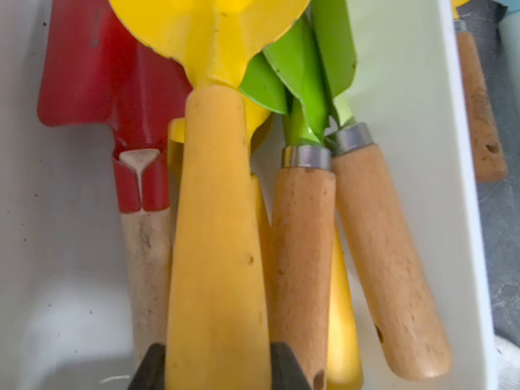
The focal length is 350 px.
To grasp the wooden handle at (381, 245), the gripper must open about 2.2 centimetres.
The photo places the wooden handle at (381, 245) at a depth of 12.6 centimetres.
